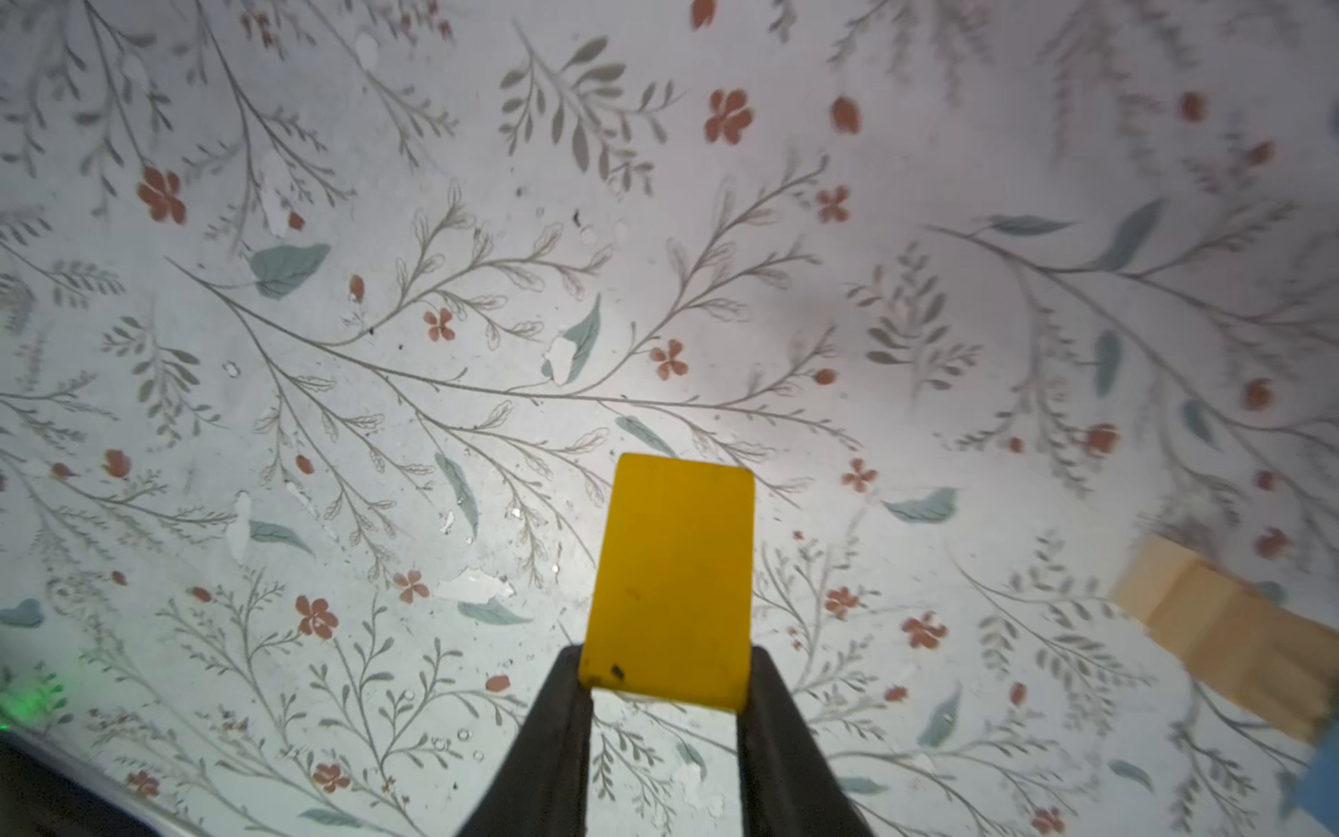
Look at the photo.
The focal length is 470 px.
Would you mind estimating how wide the yellow block near (667, 632) is, in millimeters? Answer: 28
Say the depth of the yellow block near (667, 632). I need it in millimeters. Answer: 83
